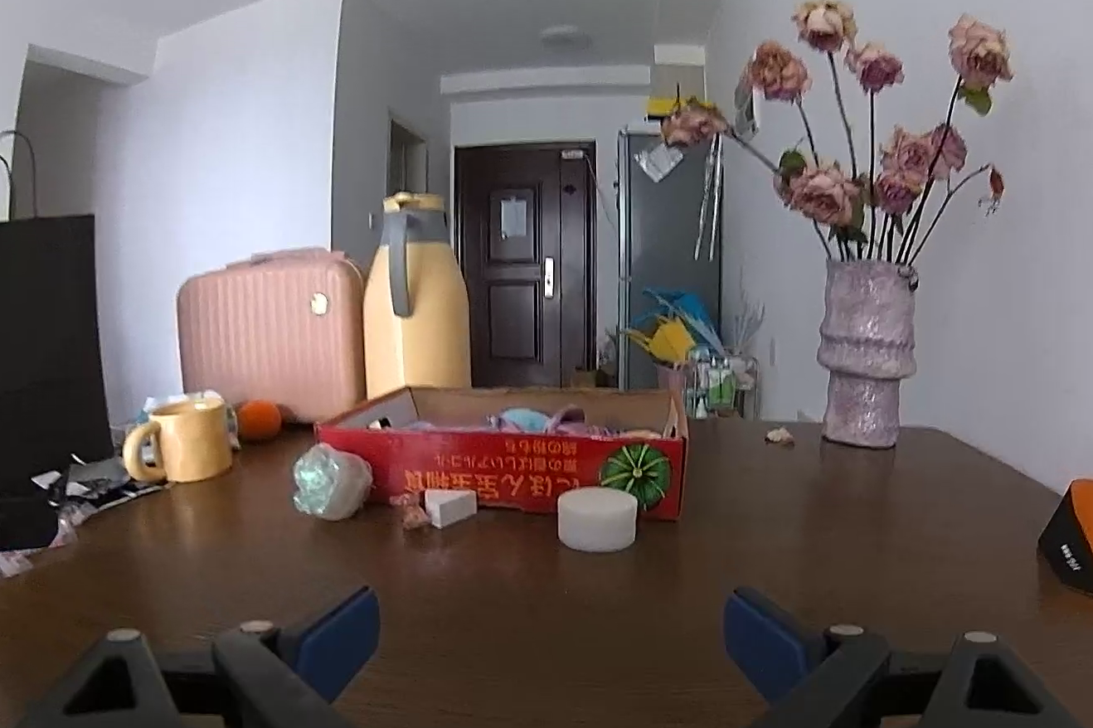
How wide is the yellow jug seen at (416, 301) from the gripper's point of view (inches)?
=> approximately 5.1 inches
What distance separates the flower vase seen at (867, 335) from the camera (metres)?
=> approximately 0.690 metres
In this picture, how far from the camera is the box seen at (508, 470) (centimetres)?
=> approximately 51.2 centimetres
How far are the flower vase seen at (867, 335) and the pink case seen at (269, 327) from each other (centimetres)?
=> approximately 79.5 centimetres
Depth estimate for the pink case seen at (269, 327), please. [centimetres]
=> approximately 78.8 centimetres
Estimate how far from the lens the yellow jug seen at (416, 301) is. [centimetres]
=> approximately 72.6 centimetres
